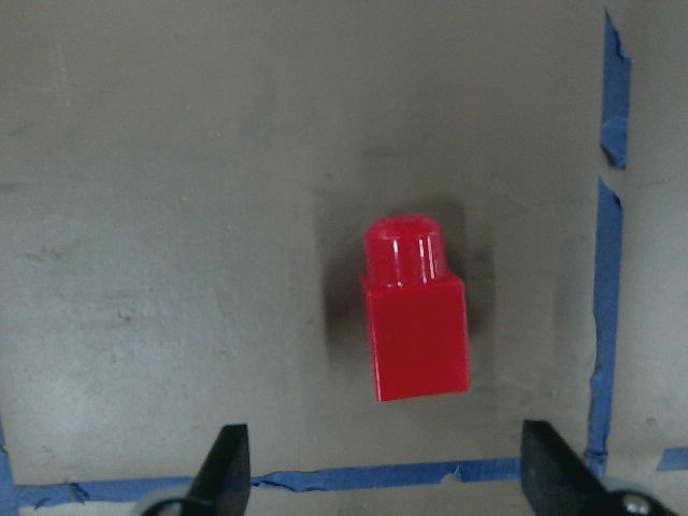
The red block width?
A. 6.7 cm
B. 3.1 cm
B
What's the real length of the red block, longest dimension?
A. 9.0 cm
B. 5.9 cm
C. 21.4 cm
D. 13.9 cm
B
